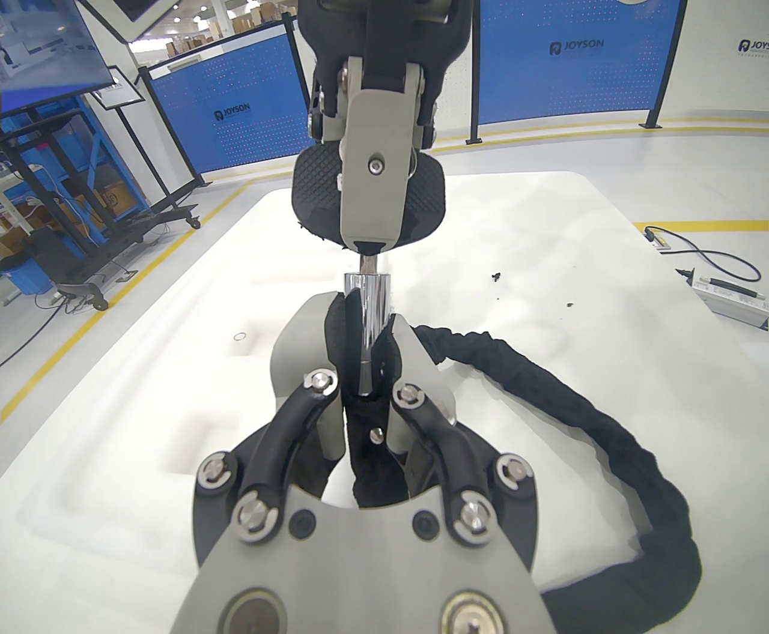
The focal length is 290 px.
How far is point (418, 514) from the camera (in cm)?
6.0
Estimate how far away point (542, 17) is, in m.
1.84
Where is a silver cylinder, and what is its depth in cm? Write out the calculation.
Pixel: (367, 291)
Edges: (347, 326), (386, 325)
Size in pixels = √((386 − 347)² + (326 − 325)²) = 39 px
Real size ≈ 1.6 cm
Distance from the camera = focal length × real size ÷ size in pixels = 290 × 1.6 ÷ 39 = 11.9 cm
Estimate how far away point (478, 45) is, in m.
2.05
